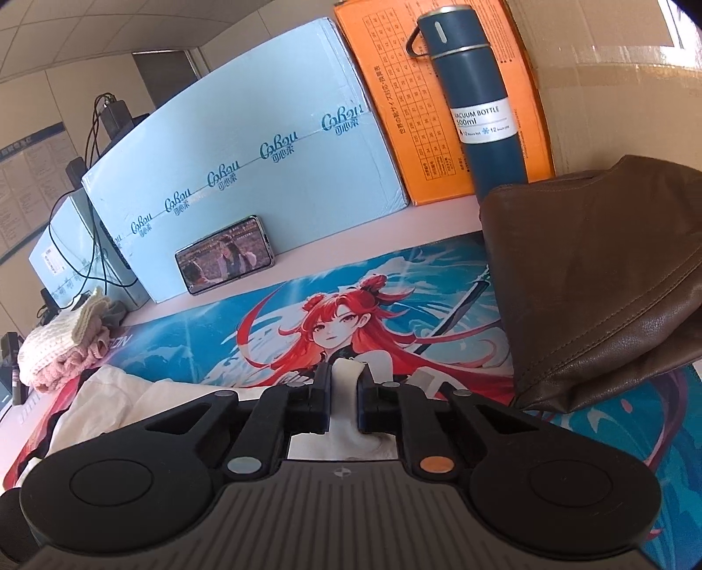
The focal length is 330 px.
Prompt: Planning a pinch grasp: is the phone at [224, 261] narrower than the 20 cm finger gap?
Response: yes

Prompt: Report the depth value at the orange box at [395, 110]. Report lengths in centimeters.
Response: 35.3 cm

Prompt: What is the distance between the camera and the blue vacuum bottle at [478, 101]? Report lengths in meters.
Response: 0.261 m

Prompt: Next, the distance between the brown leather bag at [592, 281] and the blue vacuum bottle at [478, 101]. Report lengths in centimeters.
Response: 22.3 cm

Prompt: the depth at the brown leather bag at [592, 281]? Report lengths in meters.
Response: 0.133 m

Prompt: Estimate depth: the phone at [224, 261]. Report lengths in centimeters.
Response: 46.1 cm

